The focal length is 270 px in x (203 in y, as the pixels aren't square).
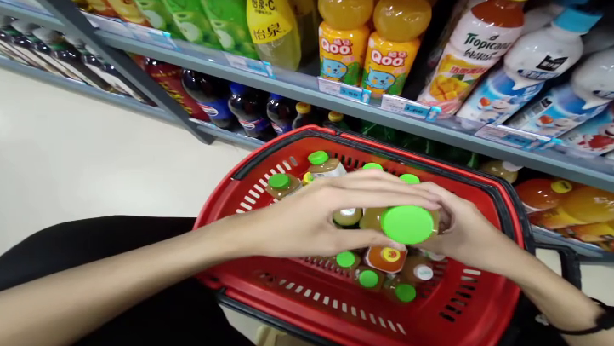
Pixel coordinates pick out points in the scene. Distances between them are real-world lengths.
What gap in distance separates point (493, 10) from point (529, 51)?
0.206 ft

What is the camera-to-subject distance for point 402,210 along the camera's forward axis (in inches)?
8.08

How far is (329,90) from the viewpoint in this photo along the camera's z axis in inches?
14.84

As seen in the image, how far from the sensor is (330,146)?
55.8cm

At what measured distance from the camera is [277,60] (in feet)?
1.250

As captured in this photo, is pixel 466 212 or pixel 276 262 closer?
pixel 466 212

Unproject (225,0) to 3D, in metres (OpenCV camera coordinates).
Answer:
(-0.098, -0.274, 0.317)

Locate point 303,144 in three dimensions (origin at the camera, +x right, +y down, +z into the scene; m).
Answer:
(-0.004, -0.080, 0.579)

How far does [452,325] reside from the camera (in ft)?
1.373

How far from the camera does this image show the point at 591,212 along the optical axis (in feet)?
1.504

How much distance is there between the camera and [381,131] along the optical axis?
524 millimetres

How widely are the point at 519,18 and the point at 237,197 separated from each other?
1.641 feet

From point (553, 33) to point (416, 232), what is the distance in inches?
10.30

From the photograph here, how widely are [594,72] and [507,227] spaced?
0.320 m

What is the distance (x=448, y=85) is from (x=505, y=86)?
0.200ft

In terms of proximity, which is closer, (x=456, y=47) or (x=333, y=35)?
(x=456, y=47)

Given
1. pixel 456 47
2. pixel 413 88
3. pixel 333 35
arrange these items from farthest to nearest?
pixel 413 88, pixel 333 35, pixel 456 47

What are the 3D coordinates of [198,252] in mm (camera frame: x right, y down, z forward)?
(-78, 76, 235)

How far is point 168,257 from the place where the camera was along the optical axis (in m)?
0.239

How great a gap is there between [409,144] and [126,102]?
33.76 inches

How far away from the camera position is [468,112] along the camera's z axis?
1.023 feet

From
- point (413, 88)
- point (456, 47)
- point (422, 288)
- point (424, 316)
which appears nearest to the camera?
point (456, 47)
